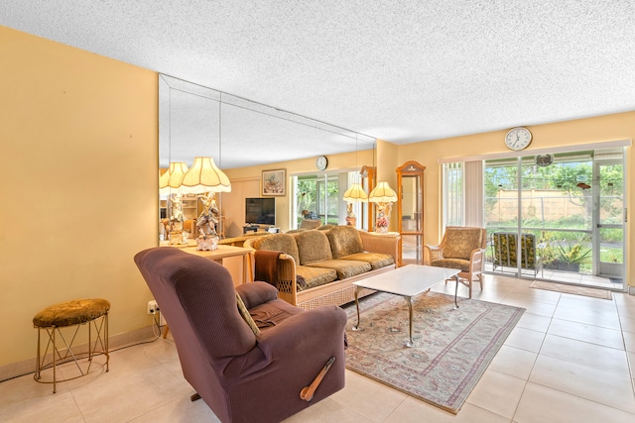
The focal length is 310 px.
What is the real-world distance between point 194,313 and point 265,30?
203 centimetres

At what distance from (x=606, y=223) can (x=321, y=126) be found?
4.52 m

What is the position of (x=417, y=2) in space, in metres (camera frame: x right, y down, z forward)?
(0.64, -1.33, 1.95)

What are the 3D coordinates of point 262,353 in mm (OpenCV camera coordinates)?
(-271, 699, 1512)

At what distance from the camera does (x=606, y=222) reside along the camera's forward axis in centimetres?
458

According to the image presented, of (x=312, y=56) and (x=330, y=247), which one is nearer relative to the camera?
(x=312, y=56)

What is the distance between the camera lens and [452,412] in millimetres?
1832

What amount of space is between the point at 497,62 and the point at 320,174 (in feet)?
9.76

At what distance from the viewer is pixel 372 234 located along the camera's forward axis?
4.99 meters

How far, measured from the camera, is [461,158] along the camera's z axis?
221 inches

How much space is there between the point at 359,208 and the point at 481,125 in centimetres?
242

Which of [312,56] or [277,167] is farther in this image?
[277,167]

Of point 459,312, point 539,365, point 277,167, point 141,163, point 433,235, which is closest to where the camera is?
point 539,365

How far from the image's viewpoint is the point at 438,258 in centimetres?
463

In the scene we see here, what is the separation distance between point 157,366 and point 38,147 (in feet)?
6.38

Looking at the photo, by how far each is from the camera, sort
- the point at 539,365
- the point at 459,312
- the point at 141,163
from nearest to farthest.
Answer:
the point at 539,365 < the point at 141,163 < the point at 459,312

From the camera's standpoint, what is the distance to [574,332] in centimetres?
298

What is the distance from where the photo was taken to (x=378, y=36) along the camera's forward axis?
2340mm

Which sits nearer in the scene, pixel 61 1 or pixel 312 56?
pixel 61 1

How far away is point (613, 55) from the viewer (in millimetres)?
2619

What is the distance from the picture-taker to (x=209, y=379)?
1561mm

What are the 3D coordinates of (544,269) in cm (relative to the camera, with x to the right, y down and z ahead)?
(376, 97, 509)

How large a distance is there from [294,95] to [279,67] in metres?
0.76
